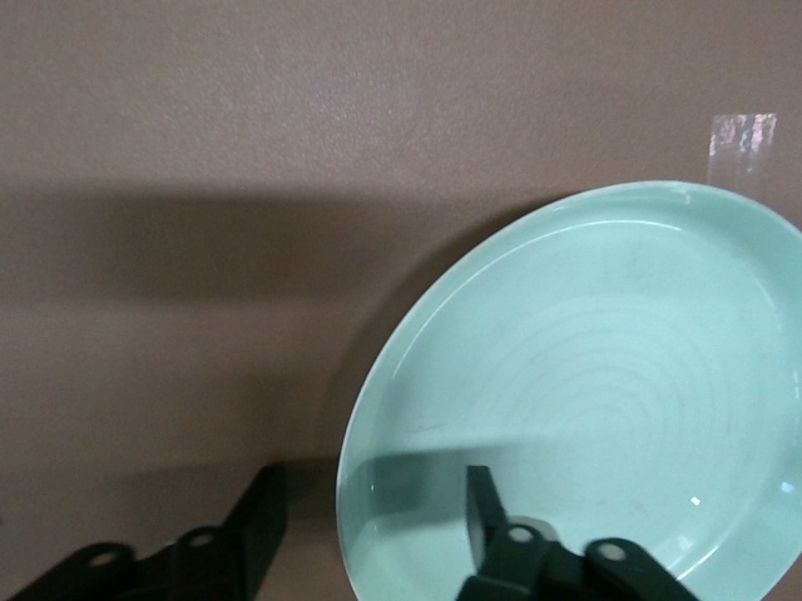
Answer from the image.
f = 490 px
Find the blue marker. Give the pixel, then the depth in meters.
no blue marker in view
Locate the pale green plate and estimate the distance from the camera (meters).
[600, 377], 0.166 metres
